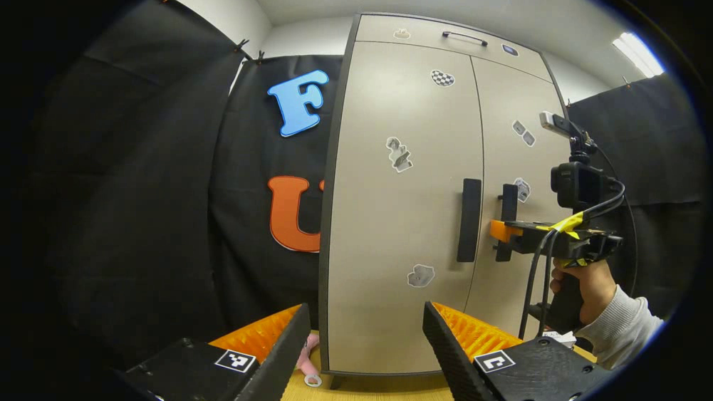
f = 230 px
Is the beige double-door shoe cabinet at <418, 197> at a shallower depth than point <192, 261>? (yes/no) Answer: Yes.
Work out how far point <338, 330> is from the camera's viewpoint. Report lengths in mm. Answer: 325
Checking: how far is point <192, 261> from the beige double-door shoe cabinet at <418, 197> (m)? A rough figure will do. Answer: 0.69
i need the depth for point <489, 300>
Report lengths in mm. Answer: 309
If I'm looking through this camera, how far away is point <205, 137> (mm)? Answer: 620
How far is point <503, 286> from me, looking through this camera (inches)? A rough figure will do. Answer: 12
